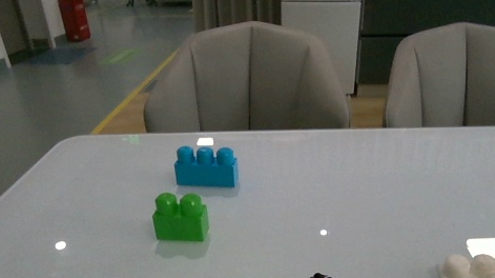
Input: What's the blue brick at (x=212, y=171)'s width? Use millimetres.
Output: 60
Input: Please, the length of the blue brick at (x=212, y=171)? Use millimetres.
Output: 98
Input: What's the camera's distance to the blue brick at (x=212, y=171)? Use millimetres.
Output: 649
